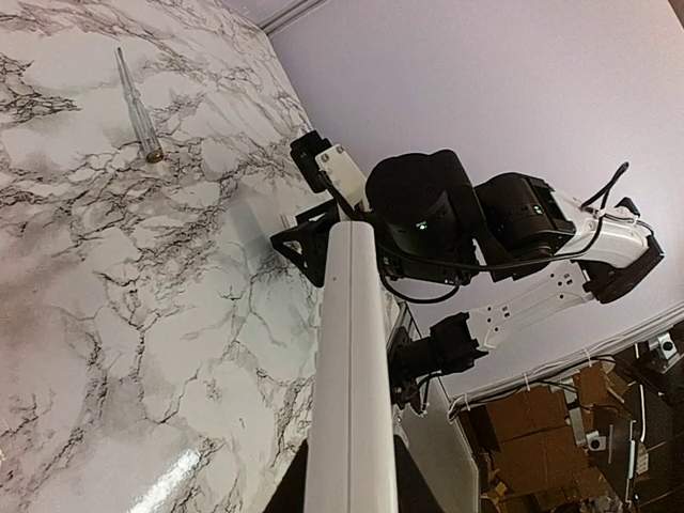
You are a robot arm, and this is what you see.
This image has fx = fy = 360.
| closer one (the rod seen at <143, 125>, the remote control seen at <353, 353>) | The remote control |
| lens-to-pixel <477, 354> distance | 524 millimetres |
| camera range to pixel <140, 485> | 153 millimetres |
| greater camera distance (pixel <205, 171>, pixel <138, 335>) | Pixel <205, 171> |
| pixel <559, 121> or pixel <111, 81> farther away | Pixel <559, 121> |
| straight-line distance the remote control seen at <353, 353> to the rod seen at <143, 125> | 285 millimetres |
